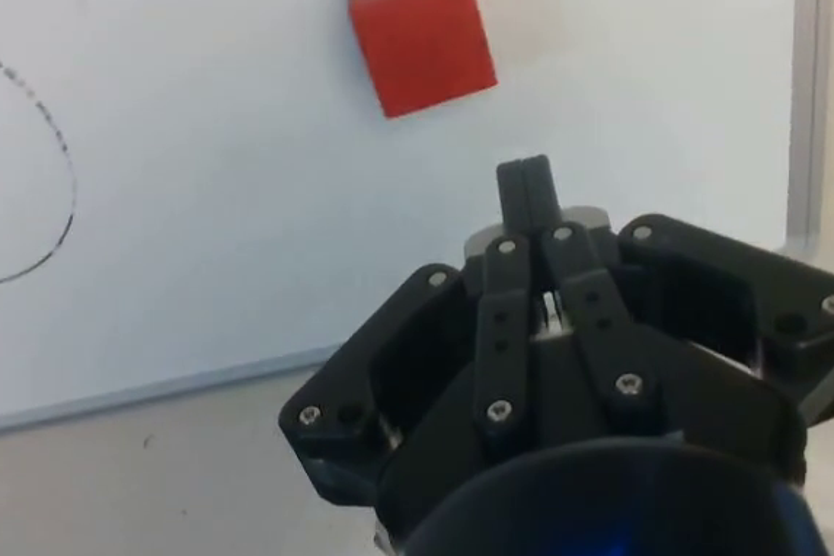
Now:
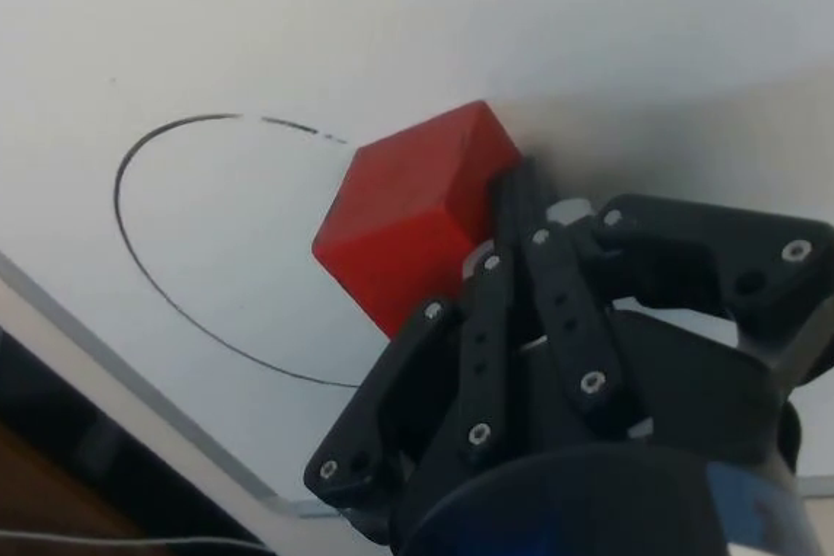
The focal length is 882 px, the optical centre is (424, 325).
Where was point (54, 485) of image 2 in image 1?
out of view
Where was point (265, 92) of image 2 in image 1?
out of view
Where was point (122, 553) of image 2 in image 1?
out of view
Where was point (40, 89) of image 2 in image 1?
out of view
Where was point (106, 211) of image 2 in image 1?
out of view
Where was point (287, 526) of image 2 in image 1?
out of view
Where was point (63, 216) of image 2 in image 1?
out of view
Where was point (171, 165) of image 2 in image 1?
out of view
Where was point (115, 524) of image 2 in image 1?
out of view
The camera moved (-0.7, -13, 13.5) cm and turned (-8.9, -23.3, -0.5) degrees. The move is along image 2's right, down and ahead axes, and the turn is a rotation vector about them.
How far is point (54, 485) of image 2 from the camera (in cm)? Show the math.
Match in image 1: out of view, so can't triangulate
Depth by eye ≈ 71.2 cm
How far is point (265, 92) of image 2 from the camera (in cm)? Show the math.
Match in image 1: out of view, so can't triangulate
Depth by eye ≈ 27.9 cm
